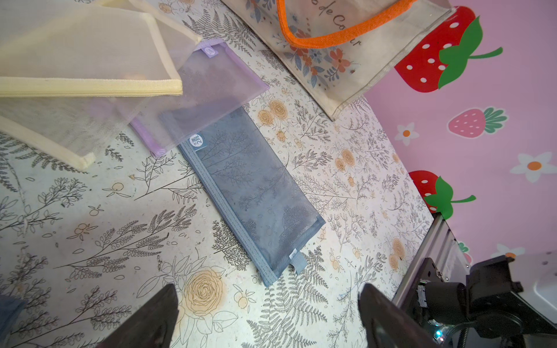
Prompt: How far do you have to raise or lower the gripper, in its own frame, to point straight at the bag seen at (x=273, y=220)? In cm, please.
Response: 7.6 centimetres down.

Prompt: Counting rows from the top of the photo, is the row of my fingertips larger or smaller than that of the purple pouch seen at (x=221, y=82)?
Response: Larger.

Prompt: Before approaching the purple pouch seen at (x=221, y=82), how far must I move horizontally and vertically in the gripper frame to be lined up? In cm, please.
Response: 7.7 centimetres left, 7.9 centimetres up.

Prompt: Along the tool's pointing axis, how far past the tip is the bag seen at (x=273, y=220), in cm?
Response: 14.9 centimetres.

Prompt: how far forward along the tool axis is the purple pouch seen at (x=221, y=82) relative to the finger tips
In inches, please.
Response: 10.4 inches.

